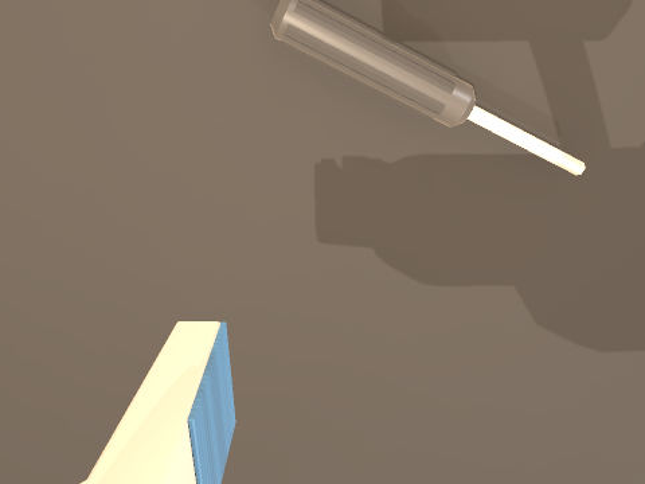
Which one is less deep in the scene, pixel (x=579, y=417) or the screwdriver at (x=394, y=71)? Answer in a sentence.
That would be the screwdriver at (x=394, y=71).
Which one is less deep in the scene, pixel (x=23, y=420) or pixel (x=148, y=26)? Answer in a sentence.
That would be pixel (x=148, y=26).
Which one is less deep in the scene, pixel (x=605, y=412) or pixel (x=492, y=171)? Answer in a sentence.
That would be pixel (x=492, y=171).
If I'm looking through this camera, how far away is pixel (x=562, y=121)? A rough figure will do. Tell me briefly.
216 mm or so.
